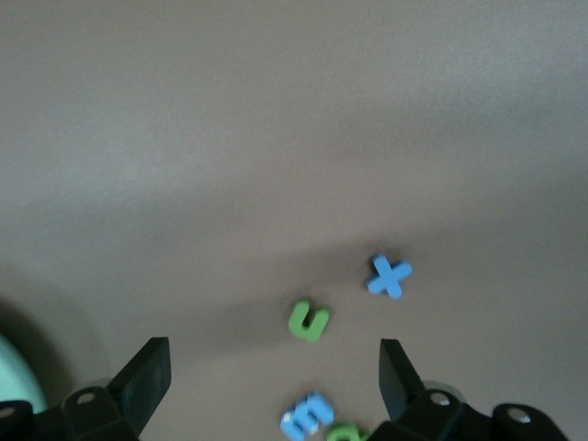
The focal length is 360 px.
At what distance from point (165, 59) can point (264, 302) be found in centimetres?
16.5

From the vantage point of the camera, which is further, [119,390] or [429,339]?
[429,339]

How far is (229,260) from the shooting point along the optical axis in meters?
0.237

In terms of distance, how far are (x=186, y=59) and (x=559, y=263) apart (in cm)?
26.6

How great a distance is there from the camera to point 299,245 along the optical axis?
23.3 cm

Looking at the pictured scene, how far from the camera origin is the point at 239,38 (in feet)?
0.679

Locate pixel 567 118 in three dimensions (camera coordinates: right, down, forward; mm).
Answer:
(159, -63, 208)

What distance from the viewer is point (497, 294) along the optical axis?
0.234 m

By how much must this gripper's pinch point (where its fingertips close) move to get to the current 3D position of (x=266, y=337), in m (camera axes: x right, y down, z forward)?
(-0.011, 0.017, 0.084)

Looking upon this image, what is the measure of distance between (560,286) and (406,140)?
14.1cm

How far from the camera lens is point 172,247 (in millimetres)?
237

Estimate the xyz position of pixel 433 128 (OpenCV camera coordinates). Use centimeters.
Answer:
(8.2, -5.8, 21.3)

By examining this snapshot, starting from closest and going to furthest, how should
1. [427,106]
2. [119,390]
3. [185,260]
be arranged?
[119,390] → [427,106] → [185,260]

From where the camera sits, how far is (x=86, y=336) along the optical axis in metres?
0.254

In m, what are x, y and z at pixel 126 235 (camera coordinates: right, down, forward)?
(-0.114, 0.008, 0.237)

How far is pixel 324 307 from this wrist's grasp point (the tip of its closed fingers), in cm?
8.3

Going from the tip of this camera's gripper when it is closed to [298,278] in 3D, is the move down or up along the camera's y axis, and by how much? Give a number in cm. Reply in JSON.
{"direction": "up", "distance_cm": 2.6}

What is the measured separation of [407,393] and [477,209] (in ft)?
0.483

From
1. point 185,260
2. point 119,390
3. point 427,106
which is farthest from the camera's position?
point 185,260

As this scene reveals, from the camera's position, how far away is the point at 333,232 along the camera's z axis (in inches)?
9.04

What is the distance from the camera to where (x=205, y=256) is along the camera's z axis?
237 mm

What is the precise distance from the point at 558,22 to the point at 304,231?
0.609 ft

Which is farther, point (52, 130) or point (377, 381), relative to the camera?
point (377, 381)

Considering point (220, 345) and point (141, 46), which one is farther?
point (220, 345)

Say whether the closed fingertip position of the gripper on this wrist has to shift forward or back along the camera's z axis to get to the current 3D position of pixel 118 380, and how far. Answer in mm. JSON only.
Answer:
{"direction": "back", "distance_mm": 48}

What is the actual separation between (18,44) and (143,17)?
79 millimetres

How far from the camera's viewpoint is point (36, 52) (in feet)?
0.703
